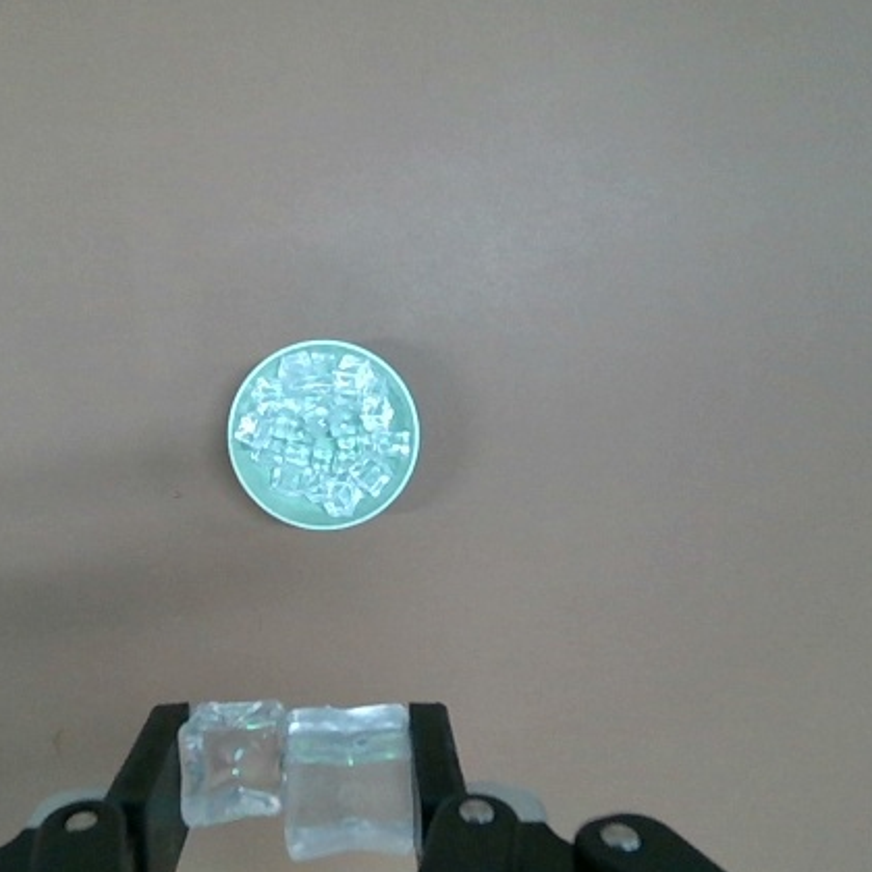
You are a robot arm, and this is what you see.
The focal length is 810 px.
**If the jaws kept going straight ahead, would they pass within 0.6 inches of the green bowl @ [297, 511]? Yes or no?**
No.

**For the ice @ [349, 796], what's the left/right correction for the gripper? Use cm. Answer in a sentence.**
For the fingers to line up with the ice @ [349, 796], the hand should shift 1.0 centimeters to the right.

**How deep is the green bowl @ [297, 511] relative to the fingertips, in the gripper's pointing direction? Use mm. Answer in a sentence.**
The green bowl @ [297, 511] lies ahead of the gripper tips, along the gripper axis, by 413 millimeters.

